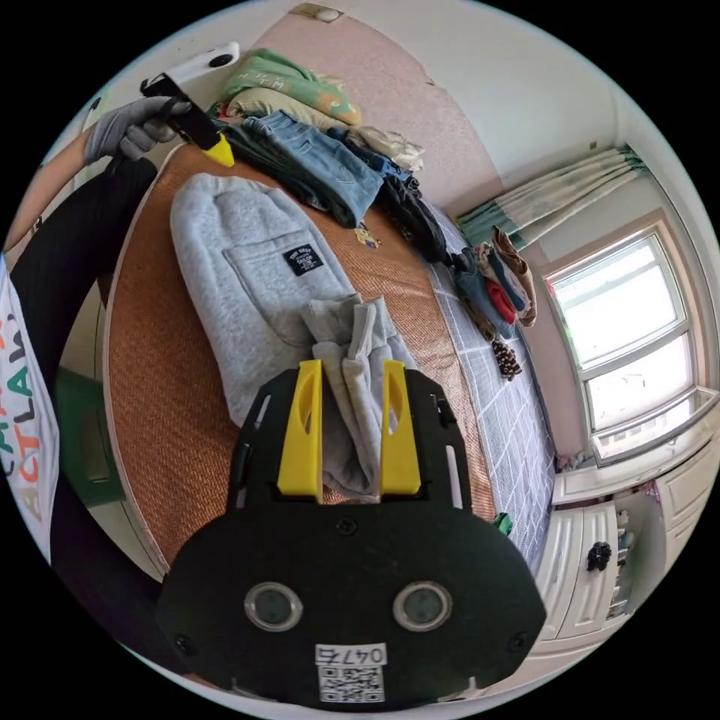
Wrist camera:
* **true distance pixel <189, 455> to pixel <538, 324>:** 278.2 cm
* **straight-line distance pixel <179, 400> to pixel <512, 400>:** 151.8 cm
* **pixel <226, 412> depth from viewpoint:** 22.5 cm
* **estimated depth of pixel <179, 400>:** 19.2 cm
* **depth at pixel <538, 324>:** 183.7 cm
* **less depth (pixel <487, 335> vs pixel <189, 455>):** pixel <189, 455>
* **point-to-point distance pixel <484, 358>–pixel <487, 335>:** 18.6 cm
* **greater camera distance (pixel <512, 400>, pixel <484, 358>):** pixel <512, 400>
